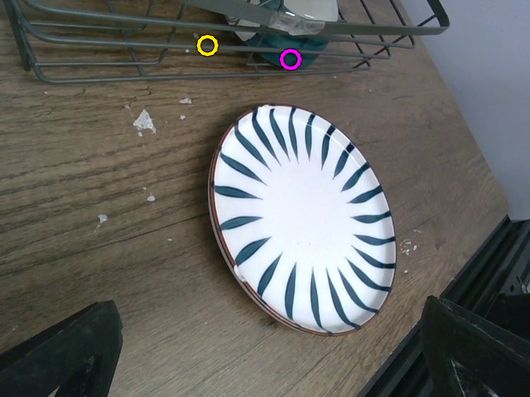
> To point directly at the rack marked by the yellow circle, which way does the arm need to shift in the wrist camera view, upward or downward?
Up.
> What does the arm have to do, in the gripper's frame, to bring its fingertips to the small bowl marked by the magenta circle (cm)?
Right 2.0 cm, up 6.4 cm, forward 27.0 cm.
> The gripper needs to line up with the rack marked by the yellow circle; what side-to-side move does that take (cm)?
Left 5.6 cm.
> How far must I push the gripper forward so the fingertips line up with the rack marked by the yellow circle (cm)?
25.5 cm.
